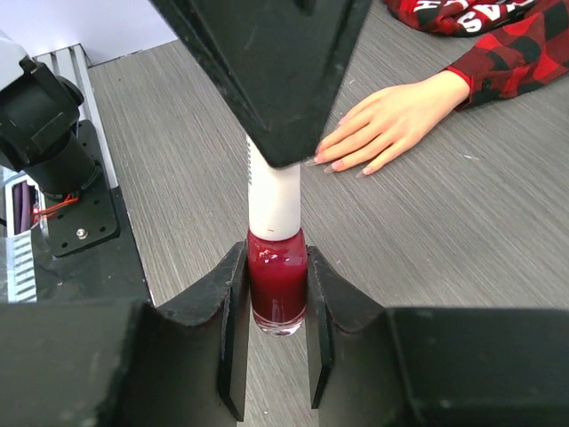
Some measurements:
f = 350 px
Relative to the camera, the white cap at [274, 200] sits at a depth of 10.0 cm.
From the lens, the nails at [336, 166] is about 38.9 cm away.
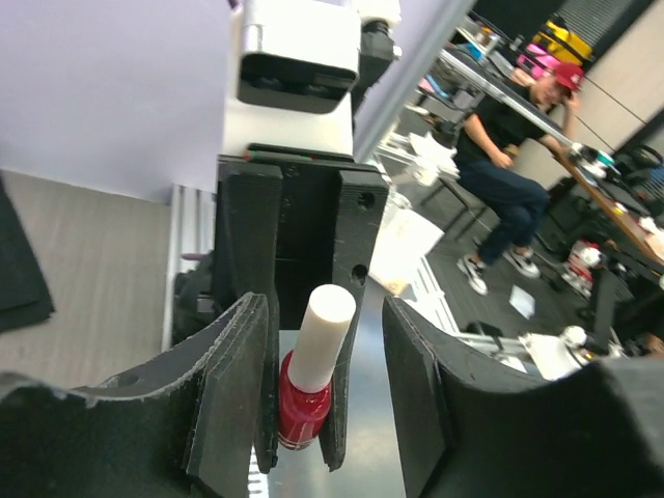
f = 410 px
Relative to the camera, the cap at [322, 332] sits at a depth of 12.4 cm.
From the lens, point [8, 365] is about 43.5 cm away.
